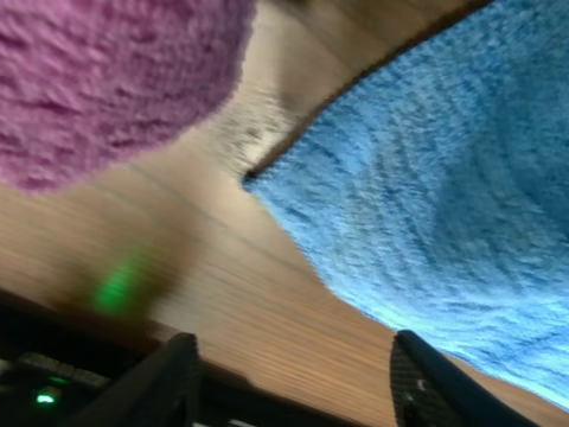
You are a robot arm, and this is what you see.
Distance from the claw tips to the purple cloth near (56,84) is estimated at 8 cm.
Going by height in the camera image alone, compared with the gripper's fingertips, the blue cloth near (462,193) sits higher.
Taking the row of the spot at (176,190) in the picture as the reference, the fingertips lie below it.
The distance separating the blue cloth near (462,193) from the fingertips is 6 cm.
